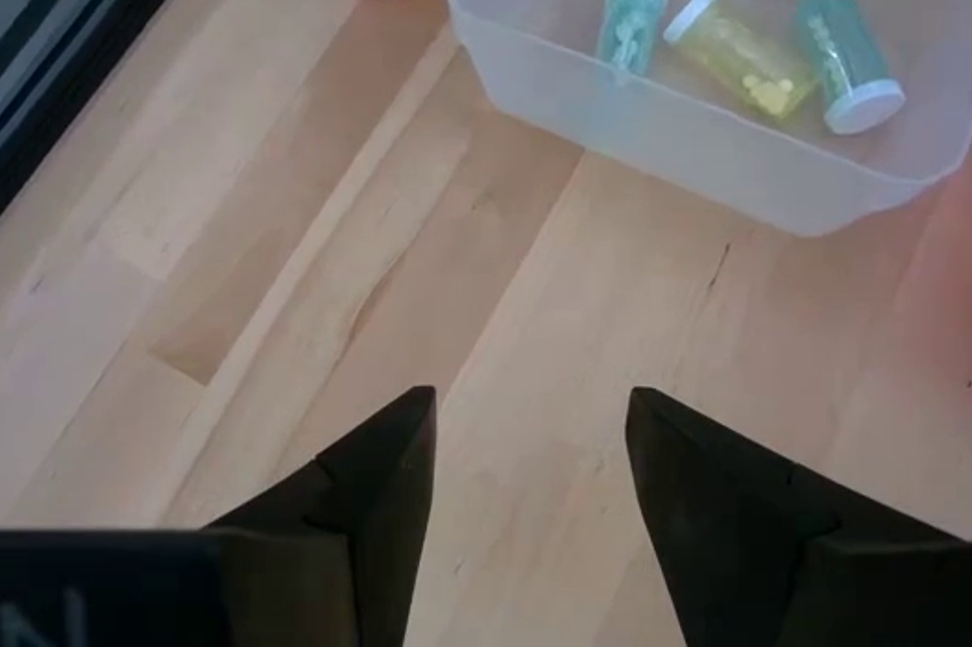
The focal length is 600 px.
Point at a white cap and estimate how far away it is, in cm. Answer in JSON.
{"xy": [871, 102], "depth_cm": 23.7}
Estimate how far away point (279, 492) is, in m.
0.07
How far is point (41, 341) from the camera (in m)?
0.27
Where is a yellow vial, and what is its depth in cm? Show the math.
Pixel: (753, 63)
Opposite edges: (684, 11), (801, 101)
Apparent size = √((801 − 684)² + (101 − 11)²) = 148 px
True size ≈ 6.5 cm
Distance from the camera = focal length × true size / apparent size = 600 × 6.5 / 148 = 26.4 cm
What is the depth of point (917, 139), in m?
0.24
